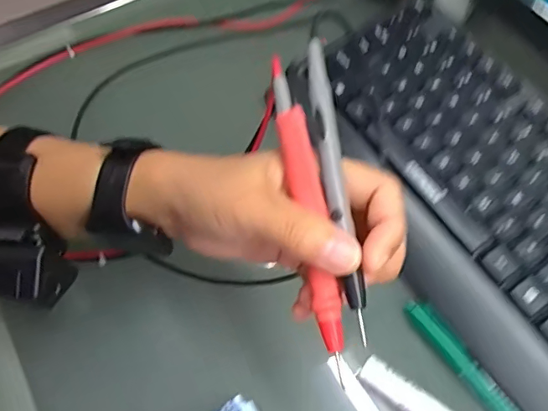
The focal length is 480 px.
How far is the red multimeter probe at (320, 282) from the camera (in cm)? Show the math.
Edges: (276, 54), (345, 390)
Physical size ~ 15.6 cm
Size in the image = sqrt((345 - 276)**2 + (390 - 54)**2) = 343 px
Distance from the camera = focal length * physical size / size in the image = 480 * 15.6 / 343 = 21.8 cm
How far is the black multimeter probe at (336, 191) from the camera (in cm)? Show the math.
Edges: (313, 38), (364, 347)
Physical size ~ 14.3 cm
Size in the image = sqrt((364 - 313)**2 + (347 - 38)**2) = 313 px
Distance from the camera = focal length * physical size / size in the image = 480 * 14.3 / 313 = 21.9 cm
